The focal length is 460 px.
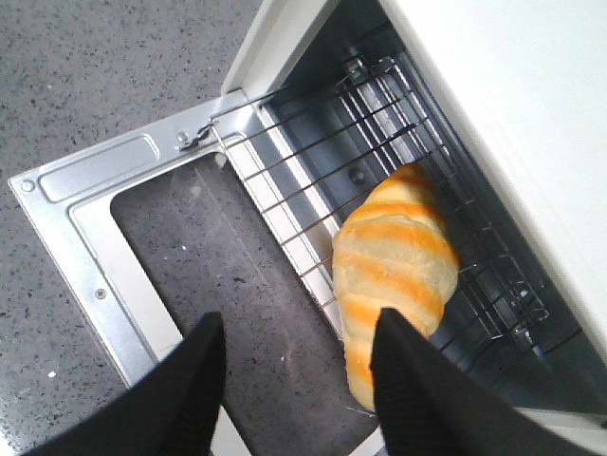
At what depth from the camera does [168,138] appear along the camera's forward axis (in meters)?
0.314

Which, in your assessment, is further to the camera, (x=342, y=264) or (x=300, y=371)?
(x=300, y=371)

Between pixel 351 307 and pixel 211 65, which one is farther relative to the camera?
pixel 211 65

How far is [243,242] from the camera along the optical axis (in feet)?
1.160

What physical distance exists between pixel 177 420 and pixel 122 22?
0.372 metres

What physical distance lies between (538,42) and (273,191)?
184mm

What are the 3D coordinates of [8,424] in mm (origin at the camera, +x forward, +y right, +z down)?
(264, -169, 116)

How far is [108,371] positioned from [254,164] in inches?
6.47

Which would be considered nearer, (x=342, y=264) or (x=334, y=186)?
(x=342, y=264)

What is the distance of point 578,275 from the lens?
8.04 inches

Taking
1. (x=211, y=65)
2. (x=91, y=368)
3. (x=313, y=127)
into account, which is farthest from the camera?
(x=211, y=65)

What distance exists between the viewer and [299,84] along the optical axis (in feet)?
1.111

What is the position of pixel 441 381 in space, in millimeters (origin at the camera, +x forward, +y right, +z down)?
(80, 23, 28)

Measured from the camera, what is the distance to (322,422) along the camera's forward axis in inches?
13.34

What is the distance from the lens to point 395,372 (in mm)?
95

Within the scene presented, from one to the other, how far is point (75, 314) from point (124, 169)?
9.6 centimetres

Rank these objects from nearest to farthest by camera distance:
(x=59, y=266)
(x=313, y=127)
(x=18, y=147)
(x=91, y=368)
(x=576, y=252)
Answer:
(x=576, y=252), (x=59, y=266), (x=91, y=368), (x=18, y=147), (x=313, y=127)

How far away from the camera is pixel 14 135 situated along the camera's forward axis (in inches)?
12.26

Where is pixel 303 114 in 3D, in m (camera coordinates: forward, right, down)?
(0.362, -0.002, -0.081)

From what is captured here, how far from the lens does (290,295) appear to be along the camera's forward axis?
35.7 centimetres

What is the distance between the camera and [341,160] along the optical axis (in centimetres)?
36.9

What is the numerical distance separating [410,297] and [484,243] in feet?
0.546

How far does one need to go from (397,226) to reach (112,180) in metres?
0.178
